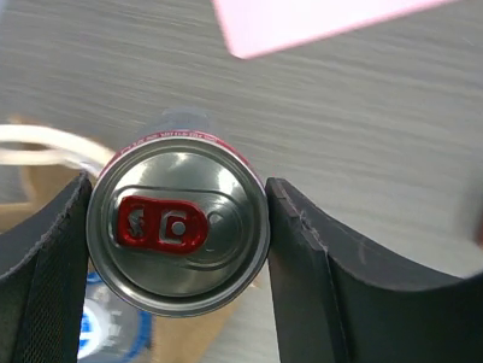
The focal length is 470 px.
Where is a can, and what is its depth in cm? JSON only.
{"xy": [177, 224], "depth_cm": 13.0}
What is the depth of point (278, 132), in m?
0.49
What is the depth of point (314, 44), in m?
0.51
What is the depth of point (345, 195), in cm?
46.7
